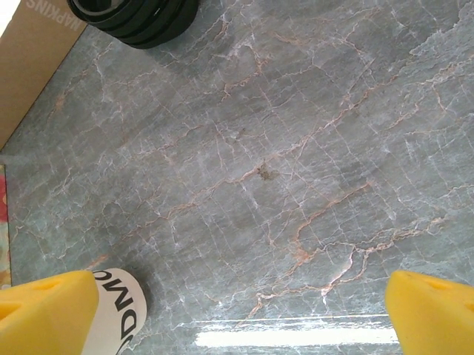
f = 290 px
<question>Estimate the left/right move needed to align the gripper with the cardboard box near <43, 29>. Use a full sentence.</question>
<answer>For the fingers to line up with the cardboard box near <43, 29>, the hand should shift 0.181 meters left.</answer>
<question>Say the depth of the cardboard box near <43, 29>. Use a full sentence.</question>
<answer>The cardboard box near <43, 29> is at a depth of 0.263 meters.</answer>
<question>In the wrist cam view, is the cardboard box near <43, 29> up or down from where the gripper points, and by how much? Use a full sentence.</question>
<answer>In the wrist view, the vertical jog that puts the tool tip in line with the cardboard box near <43, 29> is 0.078 meters up.</answer>
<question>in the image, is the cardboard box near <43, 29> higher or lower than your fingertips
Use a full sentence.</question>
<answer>In the image, the cardboard box near <43, 29> appears higher than the fingertips.</answer>
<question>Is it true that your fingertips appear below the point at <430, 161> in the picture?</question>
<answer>Yes.</answer>
